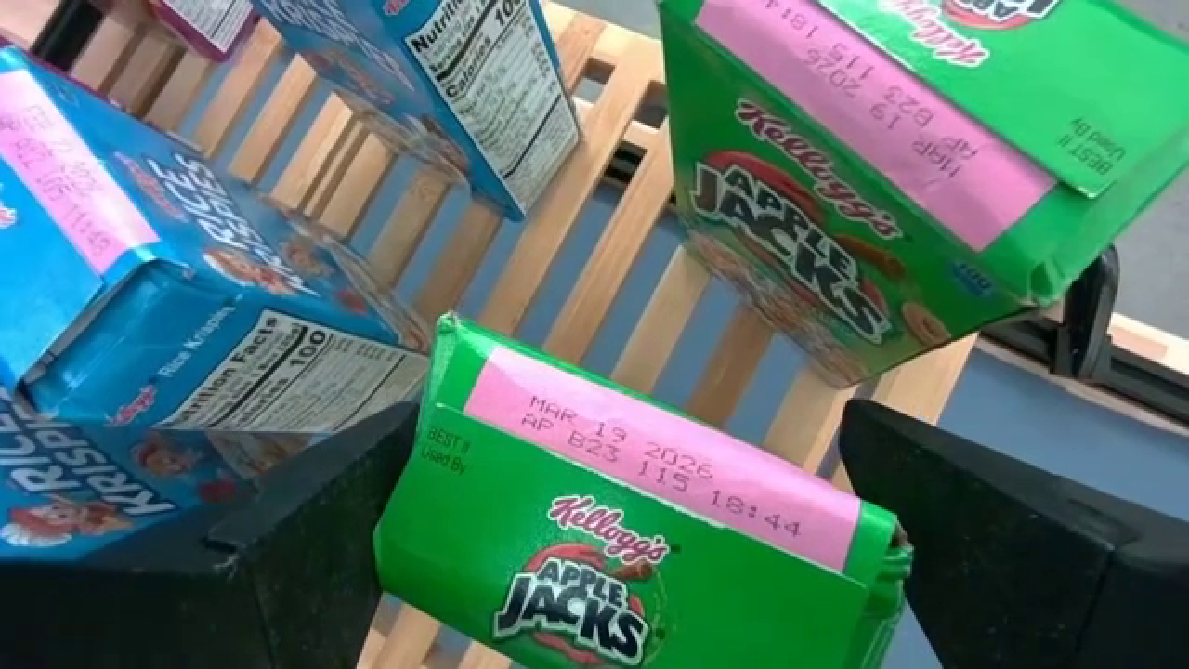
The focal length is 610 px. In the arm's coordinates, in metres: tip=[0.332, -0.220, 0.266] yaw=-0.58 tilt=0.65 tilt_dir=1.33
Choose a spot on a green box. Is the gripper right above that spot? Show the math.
Green box: pixel (641, 511)
Going straight down, the gripper lands at: (647, 433)
Offset right in the picture: about 0.003 m
Offset up in the picture: about -0.012 m
Picture right, in the arm's axes = (cos(yaw), sin(yaw)) = (cos(-0.58), sin(-0.58)) = (0.836, -0.548)
Picture up, in the arm's axes = (-sin(yaw), cos(yaw)) = (0.548, 0.836)
Move = offset right * picture right + offset up * picture up = 0.003 * (0.836, -0.548) + (-0.012) * (0.548, 0.836) = (-0.004, -0.012) m
Target = tip + move = (0.332, -0.220) + (-0.004, -0.012) = (0.328, -0.232) m
Distance to move = sqrt((-0.004)^2 + (-0.012)^2) = 0.013 m
Lined up (within 0.02 m)? 0.013 < 0.02, so yes
